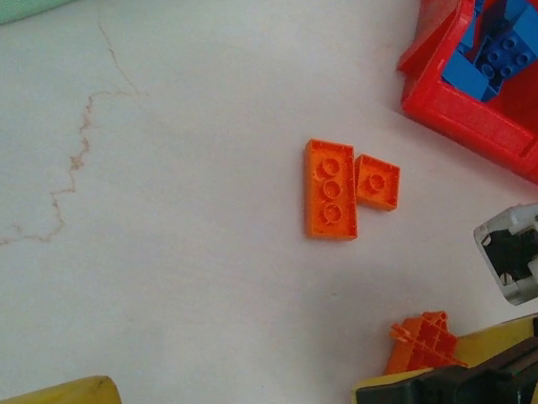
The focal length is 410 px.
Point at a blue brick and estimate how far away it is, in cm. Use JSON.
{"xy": [461, 74], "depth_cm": 30.8}
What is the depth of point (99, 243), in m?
0.216
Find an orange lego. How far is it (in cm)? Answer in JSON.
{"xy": [331, 174], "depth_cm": 27.0}
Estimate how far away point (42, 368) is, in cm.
19.4
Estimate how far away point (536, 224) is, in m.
0.169
